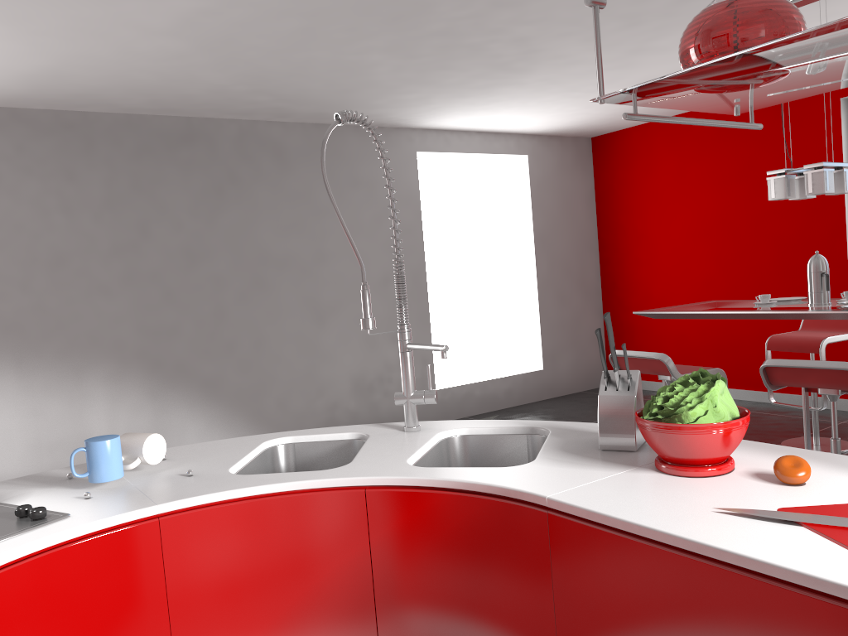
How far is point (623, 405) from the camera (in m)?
1.736
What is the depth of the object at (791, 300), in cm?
432.8
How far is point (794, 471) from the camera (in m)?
1.374
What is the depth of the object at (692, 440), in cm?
154.8
